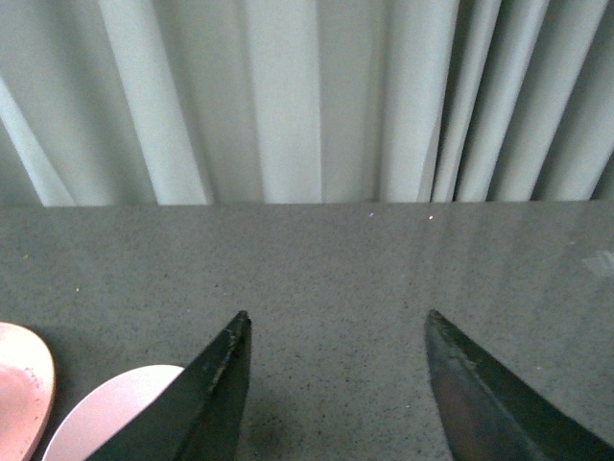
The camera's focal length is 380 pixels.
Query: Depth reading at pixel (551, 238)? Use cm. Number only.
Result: 52.2
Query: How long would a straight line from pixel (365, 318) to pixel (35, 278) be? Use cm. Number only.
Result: 40.6
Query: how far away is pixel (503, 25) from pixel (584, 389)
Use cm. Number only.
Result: 39.4
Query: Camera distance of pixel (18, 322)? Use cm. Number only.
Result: 41.1
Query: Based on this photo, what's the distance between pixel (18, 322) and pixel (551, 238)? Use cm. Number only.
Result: 66.5
